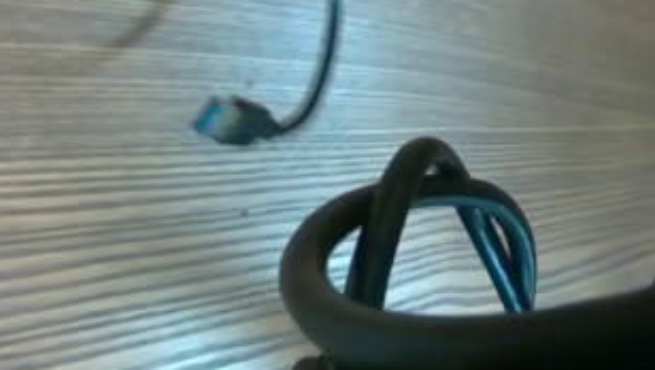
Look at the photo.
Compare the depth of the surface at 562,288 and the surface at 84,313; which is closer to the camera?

In the depth comparison of the surface at 562,288 and the surface at 84,313, the closer one is the surface at 84,313.

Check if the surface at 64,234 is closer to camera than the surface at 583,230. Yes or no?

Yes

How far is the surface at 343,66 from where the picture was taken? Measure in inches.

The surface at 343,66 has a depth from the camera of 14.4 in.

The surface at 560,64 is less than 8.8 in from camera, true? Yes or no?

No

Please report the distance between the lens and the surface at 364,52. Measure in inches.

The image puts the surface at 364,52 at a depth of 14.6 in.

